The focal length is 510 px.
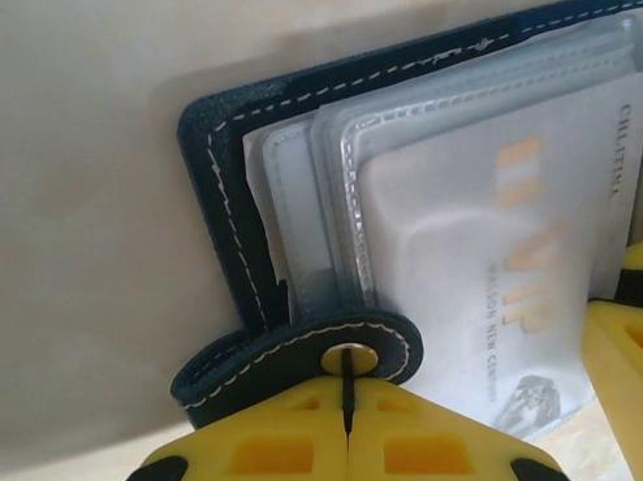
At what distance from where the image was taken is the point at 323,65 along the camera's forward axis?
7.6 cm

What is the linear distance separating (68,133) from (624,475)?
0.203 meters

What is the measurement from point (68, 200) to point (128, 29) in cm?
2.5

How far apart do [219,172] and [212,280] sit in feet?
0.070

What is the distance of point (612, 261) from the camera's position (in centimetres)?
10.1

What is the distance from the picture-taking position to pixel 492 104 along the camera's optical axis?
0.075 m

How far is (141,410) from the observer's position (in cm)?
9.1

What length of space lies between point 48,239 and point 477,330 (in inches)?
2.85

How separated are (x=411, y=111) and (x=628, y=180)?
0.048 m

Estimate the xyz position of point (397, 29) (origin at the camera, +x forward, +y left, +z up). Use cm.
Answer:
(7.9, -1.2, 3.3)

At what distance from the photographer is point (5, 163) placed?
67 millimetres

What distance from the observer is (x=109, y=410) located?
0.089 m

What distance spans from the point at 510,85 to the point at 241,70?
1.59 inches

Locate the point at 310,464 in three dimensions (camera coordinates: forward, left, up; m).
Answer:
(0.070, 0.001, -0.030)

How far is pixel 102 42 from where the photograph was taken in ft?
0.214

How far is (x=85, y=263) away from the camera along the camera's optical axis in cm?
7.7

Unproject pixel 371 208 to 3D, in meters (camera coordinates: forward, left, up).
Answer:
(0.074, -0.007, 0.005)

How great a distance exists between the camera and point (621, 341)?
9.4 centimetres
